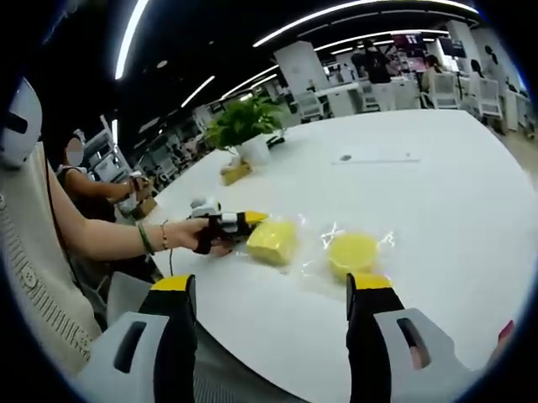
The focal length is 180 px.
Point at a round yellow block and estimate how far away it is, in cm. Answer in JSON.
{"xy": [351, 251], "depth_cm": 23.4}
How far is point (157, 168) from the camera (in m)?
4.475
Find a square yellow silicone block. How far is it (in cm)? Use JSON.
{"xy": [271, 243], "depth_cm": 31.9}
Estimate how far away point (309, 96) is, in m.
2.940
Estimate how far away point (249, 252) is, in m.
0.359
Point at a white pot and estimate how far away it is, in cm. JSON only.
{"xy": [253, 150], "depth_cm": 77.9}
